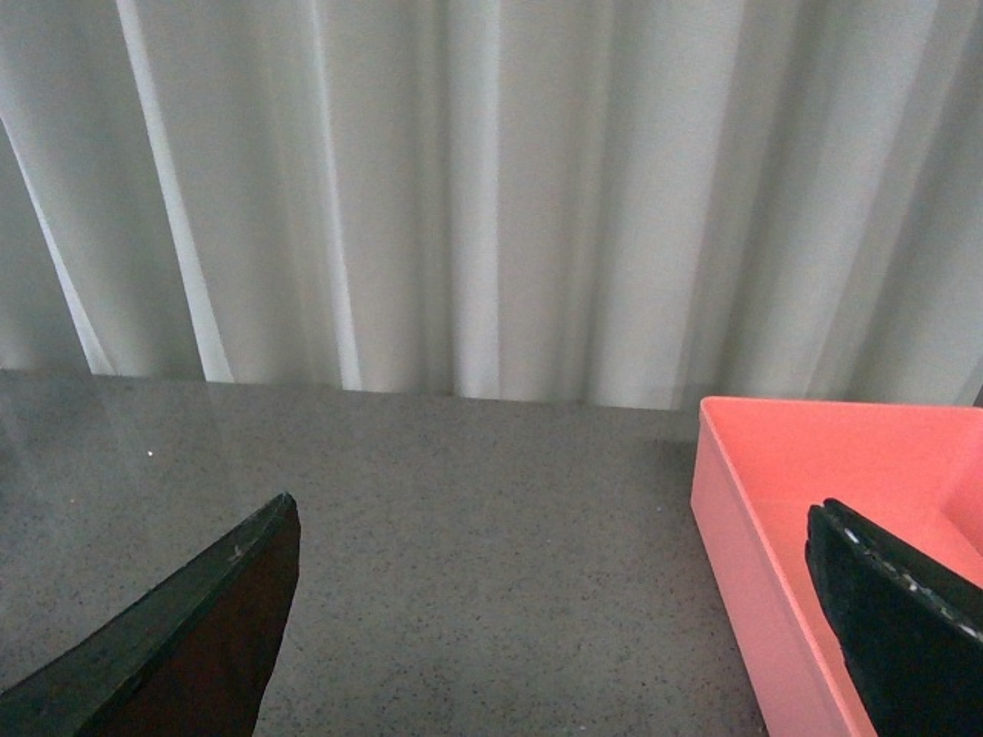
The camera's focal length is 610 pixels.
**Question:** Can you tell me the distance from the gripper's fingers to the pink bin at (739, 524) (metres)?
**Answer:** approximately 0.347 m

